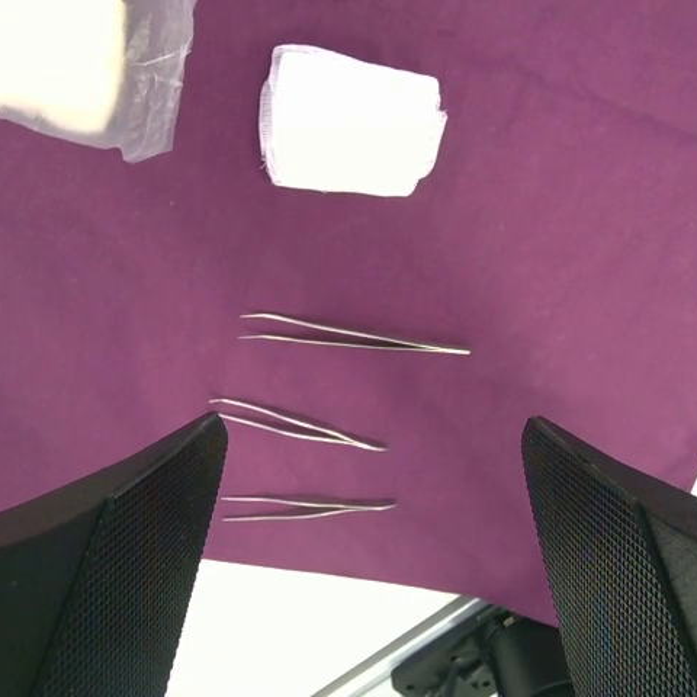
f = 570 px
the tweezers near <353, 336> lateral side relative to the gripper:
left
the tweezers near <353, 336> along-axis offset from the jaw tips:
11.7 centimeters
